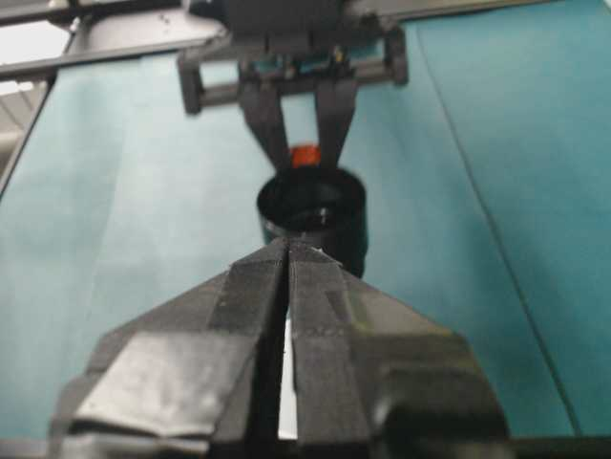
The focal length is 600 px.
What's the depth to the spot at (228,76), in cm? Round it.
74 centimeters
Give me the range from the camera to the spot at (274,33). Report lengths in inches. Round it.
13 inches
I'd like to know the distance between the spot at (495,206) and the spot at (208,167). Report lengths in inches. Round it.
11 inches
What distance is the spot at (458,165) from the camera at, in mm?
563 millimeters
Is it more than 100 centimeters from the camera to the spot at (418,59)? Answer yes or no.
No
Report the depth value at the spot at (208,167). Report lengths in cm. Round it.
61 centimeters
